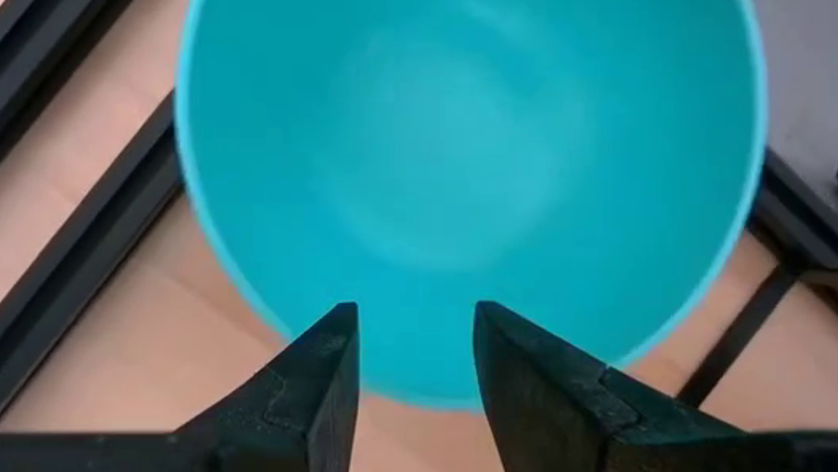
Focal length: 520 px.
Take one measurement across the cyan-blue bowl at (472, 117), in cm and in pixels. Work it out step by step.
Real span: about 14.9 cm
Edge pixels: (187, 178), (755, 178)
Apparent span = 755 - 187 = 568 px
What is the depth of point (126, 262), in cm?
18.5
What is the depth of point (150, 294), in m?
0.187
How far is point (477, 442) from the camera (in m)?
0.210
